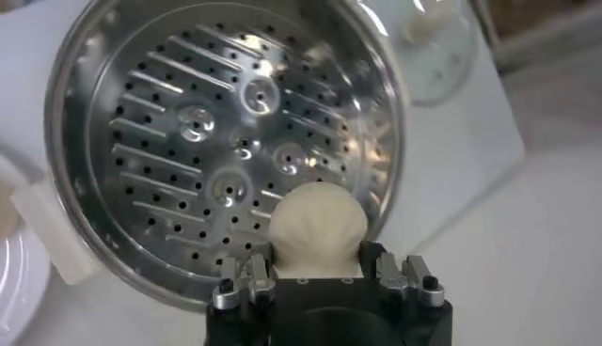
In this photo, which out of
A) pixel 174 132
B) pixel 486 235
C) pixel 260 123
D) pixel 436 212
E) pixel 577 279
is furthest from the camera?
pixel 436 212

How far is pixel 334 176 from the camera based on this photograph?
14.21 inches

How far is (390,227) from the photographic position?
57.3cm

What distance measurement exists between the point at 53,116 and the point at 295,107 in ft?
0.71

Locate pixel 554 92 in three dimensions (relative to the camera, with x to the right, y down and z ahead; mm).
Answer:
(739, -254, 903)

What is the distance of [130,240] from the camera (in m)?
0.29

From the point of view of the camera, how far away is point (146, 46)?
28.9 cm

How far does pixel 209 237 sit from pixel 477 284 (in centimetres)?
38.2

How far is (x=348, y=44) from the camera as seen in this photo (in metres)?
0.32

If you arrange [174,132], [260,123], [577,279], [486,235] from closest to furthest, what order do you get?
[174,132]
[260,123]
[577,279]
[486,235]

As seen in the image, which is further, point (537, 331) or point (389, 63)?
point (537, 331)

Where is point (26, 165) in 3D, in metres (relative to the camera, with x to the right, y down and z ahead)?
(-0.341, -0.017, 0.378)

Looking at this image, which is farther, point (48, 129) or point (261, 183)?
point (261, 183)

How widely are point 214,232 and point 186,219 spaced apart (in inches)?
1.23

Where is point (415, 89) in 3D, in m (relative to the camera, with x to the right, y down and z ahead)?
(0.208, -0.166, 0.576)

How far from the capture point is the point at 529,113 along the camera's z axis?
876 millimetres

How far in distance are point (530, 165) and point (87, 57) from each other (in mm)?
772

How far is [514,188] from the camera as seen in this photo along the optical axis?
60.7 centimetres

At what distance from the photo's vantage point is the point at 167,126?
0.30 m

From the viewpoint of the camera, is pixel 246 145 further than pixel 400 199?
No

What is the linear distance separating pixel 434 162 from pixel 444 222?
12.3 centimetres

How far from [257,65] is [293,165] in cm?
11.4

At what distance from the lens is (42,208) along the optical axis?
22.4 cm
